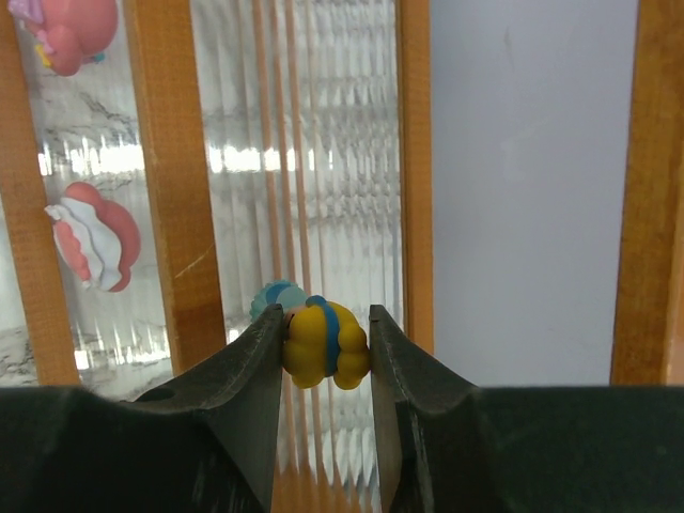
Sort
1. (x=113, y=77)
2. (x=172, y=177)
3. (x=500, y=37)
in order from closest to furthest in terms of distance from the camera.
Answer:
(x=172, y=177)
(x=113, y=77)
(x=500, y=37)

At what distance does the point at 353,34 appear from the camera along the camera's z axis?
0.377 meters

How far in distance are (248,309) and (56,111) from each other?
0.184 m

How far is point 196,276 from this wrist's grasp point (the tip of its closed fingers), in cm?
5.0

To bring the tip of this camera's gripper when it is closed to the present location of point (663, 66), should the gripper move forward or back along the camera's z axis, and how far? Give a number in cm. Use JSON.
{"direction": "back", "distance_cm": 8.6}

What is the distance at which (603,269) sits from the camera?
0.357 metres

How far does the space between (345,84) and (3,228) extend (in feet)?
0.913

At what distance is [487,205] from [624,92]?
15.0 cm

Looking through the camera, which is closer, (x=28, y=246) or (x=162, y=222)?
(x=162, y=222)

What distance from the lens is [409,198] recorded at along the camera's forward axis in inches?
8.56

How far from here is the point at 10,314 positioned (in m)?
0.245

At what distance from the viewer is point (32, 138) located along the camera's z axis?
8.83 inches

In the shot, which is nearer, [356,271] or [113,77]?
[113,77]

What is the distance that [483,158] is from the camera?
436 millimetres

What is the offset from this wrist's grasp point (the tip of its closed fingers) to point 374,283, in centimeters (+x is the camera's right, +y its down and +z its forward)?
(3.6, 0.6, 28.1)

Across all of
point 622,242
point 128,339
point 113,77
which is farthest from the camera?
point 128,339

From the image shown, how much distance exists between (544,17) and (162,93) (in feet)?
1.250

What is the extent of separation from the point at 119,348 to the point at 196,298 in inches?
6.75

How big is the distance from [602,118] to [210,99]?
318mm

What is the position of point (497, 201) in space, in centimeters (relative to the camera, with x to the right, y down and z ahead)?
(15.6, -5.9, 42.8)

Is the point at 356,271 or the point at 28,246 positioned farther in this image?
the point at 356,271

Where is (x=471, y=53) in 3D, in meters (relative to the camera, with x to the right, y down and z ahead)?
(0.133, -0.215, 0.436)

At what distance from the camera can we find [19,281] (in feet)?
0.751

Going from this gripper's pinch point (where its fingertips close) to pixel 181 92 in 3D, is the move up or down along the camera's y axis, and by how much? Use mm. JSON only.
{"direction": "up", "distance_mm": 76}

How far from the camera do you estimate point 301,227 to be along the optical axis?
36.6 cm

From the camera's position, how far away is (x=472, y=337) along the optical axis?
18.12 inches

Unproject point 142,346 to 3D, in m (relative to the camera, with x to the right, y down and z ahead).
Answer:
(-0.142, 0.062, 0.294)
